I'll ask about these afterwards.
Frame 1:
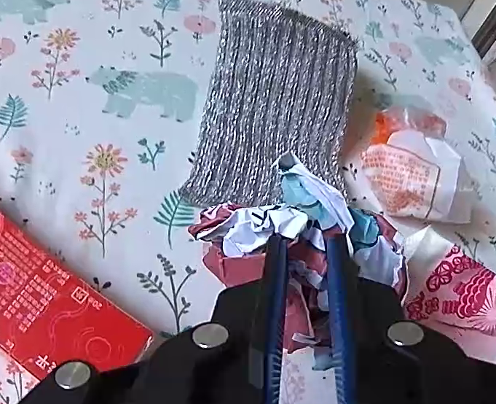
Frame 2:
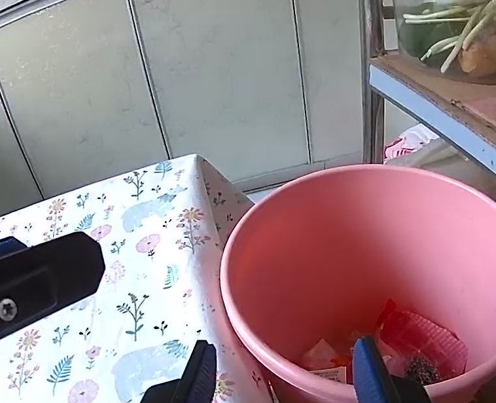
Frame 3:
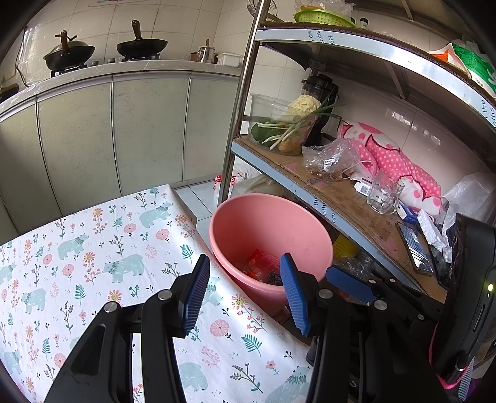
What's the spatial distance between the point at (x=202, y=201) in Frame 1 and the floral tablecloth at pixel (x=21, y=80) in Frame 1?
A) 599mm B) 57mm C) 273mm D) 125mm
D)
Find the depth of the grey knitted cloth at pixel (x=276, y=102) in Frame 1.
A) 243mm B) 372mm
A)
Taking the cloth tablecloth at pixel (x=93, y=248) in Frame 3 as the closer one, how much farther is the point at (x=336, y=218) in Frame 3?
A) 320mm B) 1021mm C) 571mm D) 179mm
D)
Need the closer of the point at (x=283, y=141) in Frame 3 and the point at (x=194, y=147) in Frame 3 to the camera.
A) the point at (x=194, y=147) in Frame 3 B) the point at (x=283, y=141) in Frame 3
B)
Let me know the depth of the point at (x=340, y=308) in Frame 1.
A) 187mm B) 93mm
B)
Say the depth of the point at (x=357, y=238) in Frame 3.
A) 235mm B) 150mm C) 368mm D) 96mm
C)
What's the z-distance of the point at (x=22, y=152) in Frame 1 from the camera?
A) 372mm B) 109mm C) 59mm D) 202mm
D)
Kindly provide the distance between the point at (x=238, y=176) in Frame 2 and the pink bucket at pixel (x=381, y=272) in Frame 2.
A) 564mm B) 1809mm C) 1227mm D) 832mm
D)
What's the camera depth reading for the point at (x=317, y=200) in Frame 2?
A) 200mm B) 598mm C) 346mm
C)
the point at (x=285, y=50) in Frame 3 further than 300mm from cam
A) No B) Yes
B)
